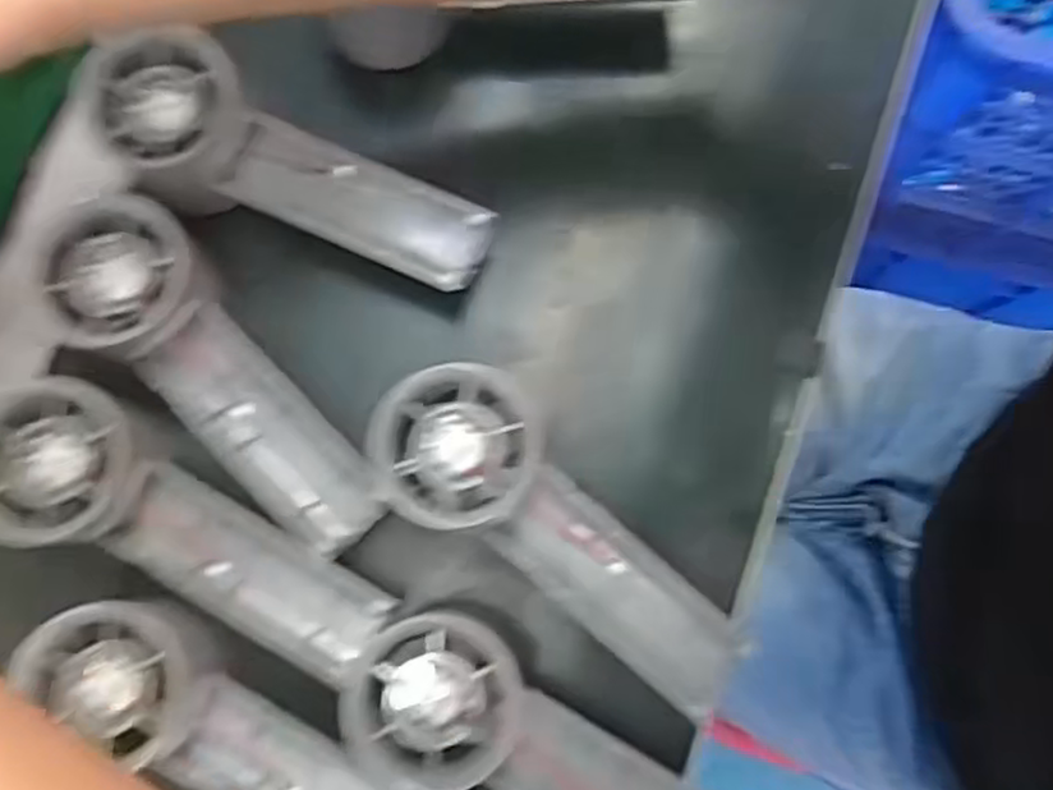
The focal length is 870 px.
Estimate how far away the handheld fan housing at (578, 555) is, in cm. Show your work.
Edge pixels: (376, 404), (729, 653)
Real size ~ 15.6 cm
Size in pixels = sqrt((729 - 376)**2 + (653 - 404)**2) = 432 px
Distance from the camera = focal length * real size / size in pixels = 870 * 15.6 / 432 = 31.4 cm
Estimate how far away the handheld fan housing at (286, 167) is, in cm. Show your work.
Edge pixels: (97, 48), (472, 283)
Real size ~ 17.3 cm
Size in pixels = sqrt((472 - 97)**2 + (283 - 48)**2) = 443 px
Distance from the camera = focal length * real size / size in pixels = 870 * 17.3 / 443 = 34.0 cm
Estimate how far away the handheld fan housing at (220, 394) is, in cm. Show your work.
Edge pixels: (67, 212), (334, 557)
Real size ~ 16.2 cm
Size in pixels = sqrt((334 - 67)**2 + (557 - 212)**2) = 436 px
Distance from the camera = focal length * real size / size in pixels = 870 * 16.2 / 436 = 32.3 cm
